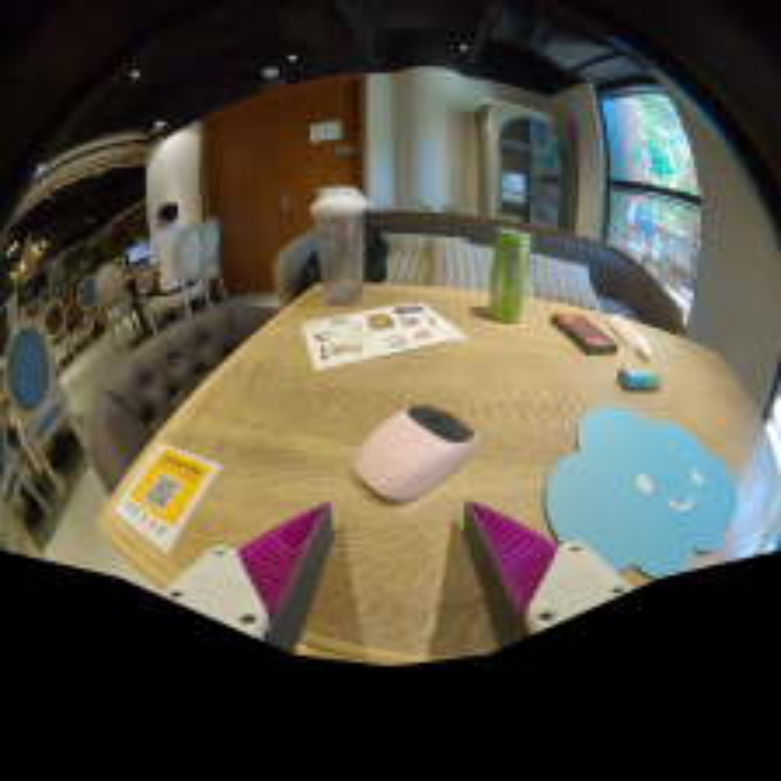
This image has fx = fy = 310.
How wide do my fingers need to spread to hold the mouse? 0.059 meters
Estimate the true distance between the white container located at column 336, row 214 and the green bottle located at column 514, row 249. 0.286 meters
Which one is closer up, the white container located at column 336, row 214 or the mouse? the mouse
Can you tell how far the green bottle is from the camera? 0.402 meters
